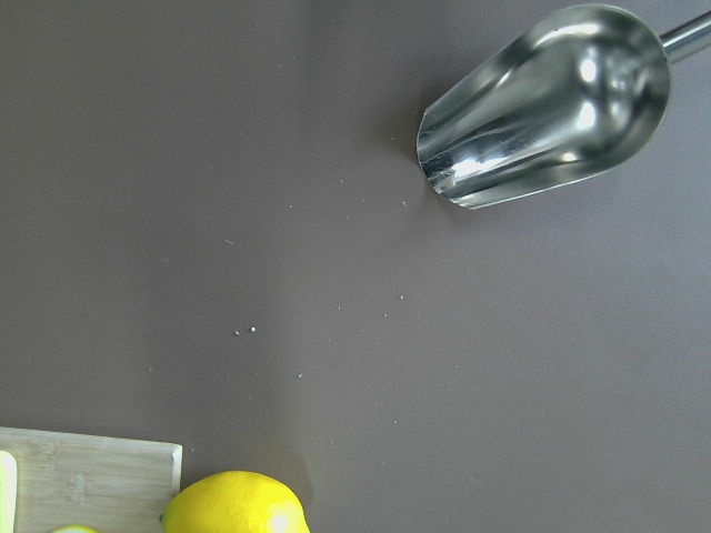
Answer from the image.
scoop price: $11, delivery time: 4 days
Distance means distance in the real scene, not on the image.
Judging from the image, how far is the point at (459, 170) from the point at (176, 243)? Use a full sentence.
In the real scene, the point at (459, 170) and the point at (176, 243) are separated by 7.6 inches, point to point.

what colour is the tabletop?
the tabletop is a dark brownish grey.

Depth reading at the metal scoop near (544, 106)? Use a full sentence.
The metal scoop near (544, 106) lies at roughly 12.3 inches from the camera.

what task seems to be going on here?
it looks like some kitchen items are laid out on a surface, but no clear action is happening yet.

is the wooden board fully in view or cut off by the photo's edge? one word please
cut off

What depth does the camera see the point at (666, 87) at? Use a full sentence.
From the viewpoint of this photo, the point at (666, 87) is 11.7 inches away.

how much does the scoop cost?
11 dollars

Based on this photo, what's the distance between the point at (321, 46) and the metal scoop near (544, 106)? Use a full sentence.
In the real scene, the point at (321, 46) and the metal scoop near (544, 106) are separated by 5.8 inches, point to point.

